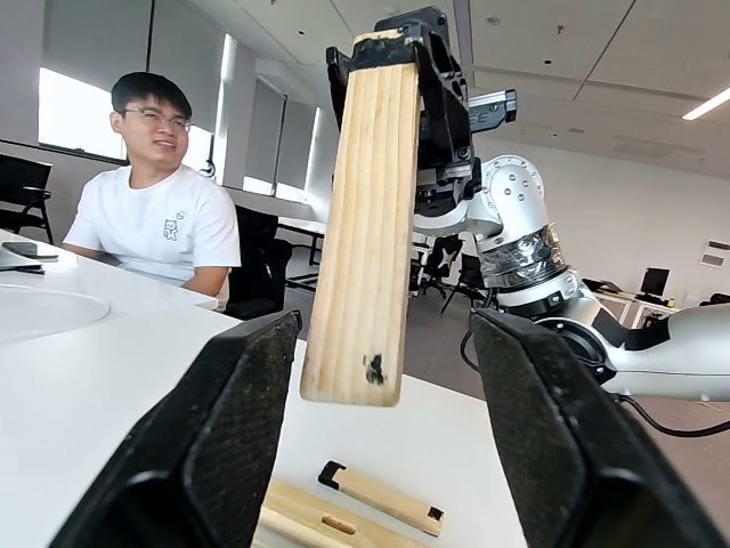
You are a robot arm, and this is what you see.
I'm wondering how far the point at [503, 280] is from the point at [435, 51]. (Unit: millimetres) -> about 197 mm
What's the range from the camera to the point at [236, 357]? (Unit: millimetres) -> about 66 mm
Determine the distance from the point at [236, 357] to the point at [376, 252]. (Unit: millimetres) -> about 59 mm
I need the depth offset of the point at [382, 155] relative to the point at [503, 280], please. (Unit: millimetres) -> about -182 mm
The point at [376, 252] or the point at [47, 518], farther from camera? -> the point at [47, 518]
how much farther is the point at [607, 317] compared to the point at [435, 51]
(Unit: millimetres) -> about 139 mm
